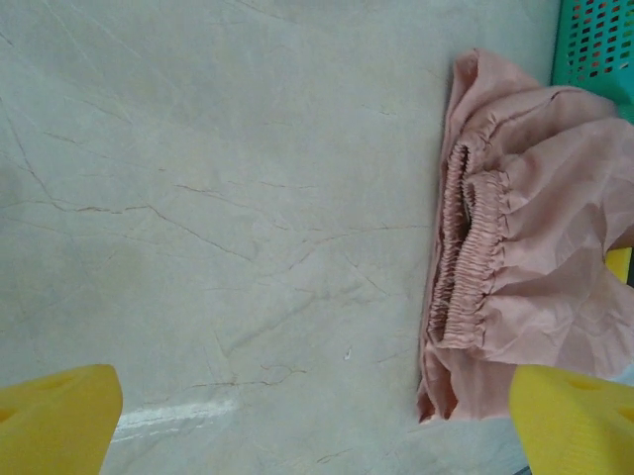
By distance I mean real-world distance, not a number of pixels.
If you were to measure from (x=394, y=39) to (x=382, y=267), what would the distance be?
0.528 ft

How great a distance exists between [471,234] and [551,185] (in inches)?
3.68

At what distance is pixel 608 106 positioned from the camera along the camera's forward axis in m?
0.390

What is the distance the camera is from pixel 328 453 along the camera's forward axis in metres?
0.260

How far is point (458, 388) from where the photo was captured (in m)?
0.318

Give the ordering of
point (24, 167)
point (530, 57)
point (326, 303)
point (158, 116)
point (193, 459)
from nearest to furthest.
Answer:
point (24, 167) < point (158, 116) < point (193, 459) < point (326, 303) < point (530, 57)

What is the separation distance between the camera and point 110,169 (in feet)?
0.528

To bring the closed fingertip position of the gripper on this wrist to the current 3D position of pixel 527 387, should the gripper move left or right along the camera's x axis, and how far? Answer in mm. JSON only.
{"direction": "right", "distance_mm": 48}

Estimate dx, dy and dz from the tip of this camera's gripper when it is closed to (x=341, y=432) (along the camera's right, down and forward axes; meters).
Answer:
(0.020, 0.098, 0.173)

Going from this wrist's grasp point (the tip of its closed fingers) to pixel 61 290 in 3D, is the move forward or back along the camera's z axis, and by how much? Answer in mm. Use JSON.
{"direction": "forward", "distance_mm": 60}

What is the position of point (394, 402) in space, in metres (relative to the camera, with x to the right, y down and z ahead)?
(0.066, 0.129, 0.304)

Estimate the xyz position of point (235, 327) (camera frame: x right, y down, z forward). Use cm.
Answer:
(-4.0, 4.7, 20.5)

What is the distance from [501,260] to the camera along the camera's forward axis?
30.6 cm

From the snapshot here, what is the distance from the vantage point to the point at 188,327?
18.9 centimetres

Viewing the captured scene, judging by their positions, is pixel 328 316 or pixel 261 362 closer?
pixel 261 362

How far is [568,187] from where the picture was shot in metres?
0.326

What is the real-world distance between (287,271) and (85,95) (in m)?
0.129

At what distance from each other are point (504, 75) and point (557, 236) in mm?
143

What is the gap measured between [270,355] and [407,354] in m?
0.135

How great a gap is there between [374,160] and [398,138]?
32 mm

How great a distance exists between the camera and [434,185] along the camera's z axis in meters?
0.315

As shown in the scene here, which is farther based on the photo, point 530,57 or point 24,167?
point 530,57

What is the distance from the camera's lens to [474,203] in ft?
0.972

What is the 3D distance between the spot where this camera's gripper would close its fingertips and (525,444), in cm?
5.0

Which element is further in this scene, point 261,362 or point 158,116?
point 261,362

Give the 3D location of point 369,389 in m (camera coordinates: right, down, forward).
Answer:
(0.043, 0.110, 0.283)

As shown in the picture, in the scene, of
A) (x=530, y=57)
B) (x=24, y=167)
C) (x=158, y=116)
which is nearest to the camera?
(x=24, y=167)
